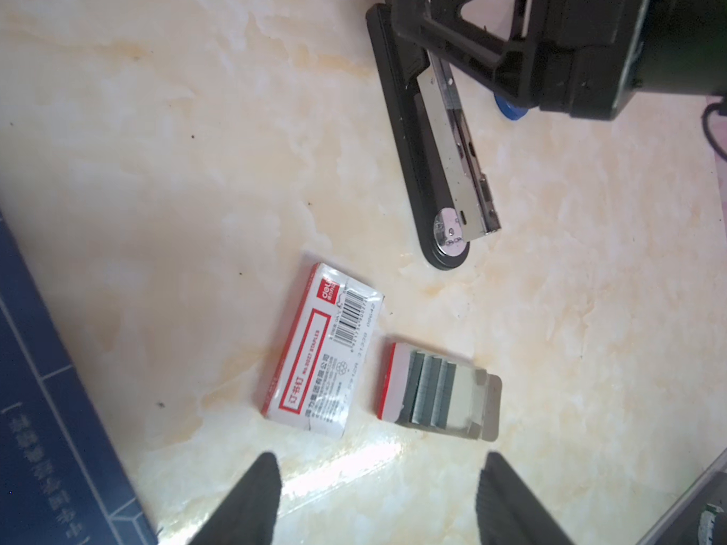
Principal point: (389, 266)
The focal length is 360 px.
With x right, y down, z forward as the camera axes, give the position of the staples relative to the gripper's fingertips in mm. (28, 12, 103)
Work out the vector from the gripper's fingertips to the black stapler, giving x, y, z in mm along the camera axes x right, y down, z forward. (44, -100, 104)
